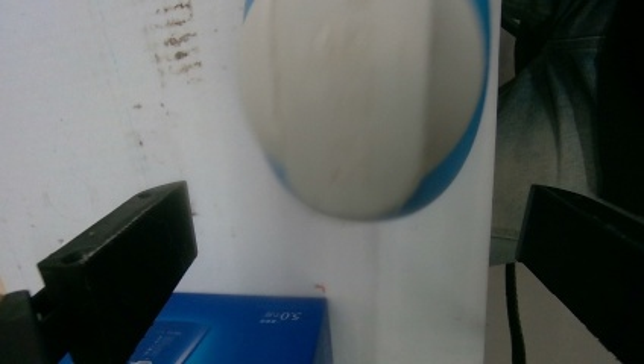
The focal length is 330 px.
[INFO] lens-to-point 491,114 distance: 24.4 centimeters
[INFO] farther from camera (point 79,58 vs point 3,202): point 3,202
[INFO] point 371,261 range from camera: 29.1 centimeters
[INFO] point 342,223 camera range: 28.5 centimeters
[INFO] point 166,105 z-depth: 27.9 centimeters
[INFO] point 608,143 depth value: 31.4 centimeters
